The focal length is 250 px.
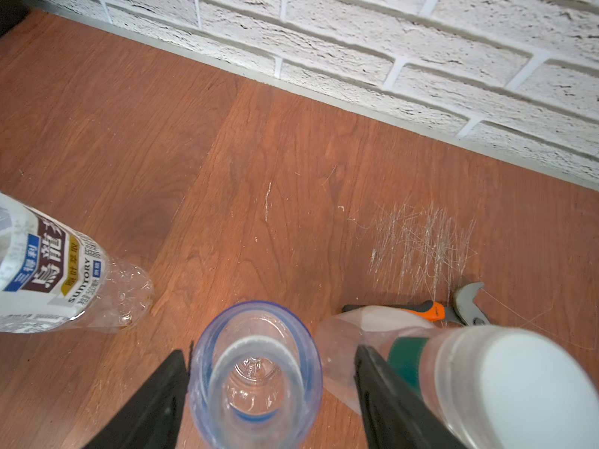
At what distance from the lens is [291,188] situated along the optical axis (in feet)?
1.102

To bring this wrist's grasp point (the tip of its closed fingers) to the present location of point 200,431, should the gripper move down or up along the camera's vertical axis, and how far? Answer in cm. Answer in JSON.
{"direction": "down", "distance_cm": 1.8}

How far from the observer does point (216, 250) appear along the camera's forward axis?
288mm

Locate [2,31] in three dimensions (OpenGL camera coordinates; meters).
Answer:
(-0.469, 0.285, -0.345)

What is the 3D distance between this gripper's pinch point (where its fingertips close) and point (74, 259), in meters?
0.128

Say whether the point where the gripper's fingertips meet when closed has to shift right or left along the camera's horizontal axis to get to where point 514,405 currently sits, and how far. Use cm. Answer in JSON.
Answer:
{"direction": "right", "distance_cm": 7.7}

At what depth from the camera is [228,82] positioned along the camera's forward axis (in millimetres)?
390

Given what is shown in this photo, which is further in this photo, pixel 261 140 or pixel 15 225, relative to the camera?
pixel 261 140

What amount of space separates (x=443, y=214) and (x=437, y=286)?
9.6cm

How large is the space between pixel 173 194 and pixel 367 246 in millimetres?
251

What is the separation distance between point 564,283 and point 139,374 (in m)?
0.510

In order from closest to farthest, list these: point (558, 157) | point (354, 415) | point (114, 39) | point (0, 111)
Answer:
point (354, 415) < point (0, 111) < point (114, 39) < point (558, 157)

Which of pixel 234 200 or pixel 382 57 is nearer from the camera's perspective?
pixel 234 200

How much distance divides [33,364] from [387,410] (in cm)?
32.9

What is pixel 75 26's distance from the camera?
15.03 inches

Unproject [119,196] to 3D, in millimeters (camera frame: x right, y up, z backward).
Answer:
(-225, 32, -292)

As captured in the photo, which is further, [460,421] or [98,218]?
[98,218]

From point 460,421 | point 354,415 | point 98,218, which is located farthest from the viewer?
point 98,218

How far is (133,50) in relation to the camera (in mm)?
385

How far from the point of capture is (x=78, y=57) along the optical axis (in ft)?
1.177

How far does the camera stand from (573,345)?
32.8 cm

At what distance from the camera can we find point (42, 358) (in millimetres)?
223

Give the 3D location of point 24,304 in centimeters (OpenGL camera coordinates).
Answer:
(-13.1, -3.6, -10.7)

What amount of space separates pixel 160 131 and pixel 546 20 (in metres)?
0.464

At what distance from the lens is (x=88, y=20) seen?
1.260ft

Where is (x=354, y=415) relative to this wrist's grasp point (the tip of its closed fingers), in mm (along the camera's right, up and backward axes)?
(62, -125, -161)

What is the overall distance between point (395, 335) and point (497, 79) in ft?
1.217
